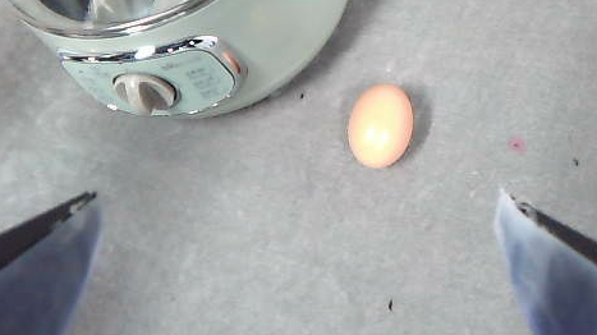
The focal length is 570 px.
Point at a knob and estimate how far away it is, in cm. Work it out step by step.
Position in the image: (150, 95)
Endpoints: (116, 93), (175, 93)
Apparent size = 175 - 116 = 59 px
Actual size ≈ 3.9 cm
Distance from the camera = focal length × actual size / apparent size = 570 × 3.9 / 59 = 37.7 cm
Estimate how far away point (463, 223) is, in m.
0.37
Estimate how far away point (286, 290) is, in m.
0.38
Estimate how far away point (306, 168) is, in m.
0.41
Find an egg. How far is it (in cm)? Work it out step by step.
Position in the image: (380, 127)
Endpoints: (380, 85), (380, 166)
Apparent size = 166 - 85 = 81 px
Actual size ≈ 5.5 cm
Distance from the camera = focal length × actual size / apparent size = 570 × 5.5 / 81 = 38.7 cm
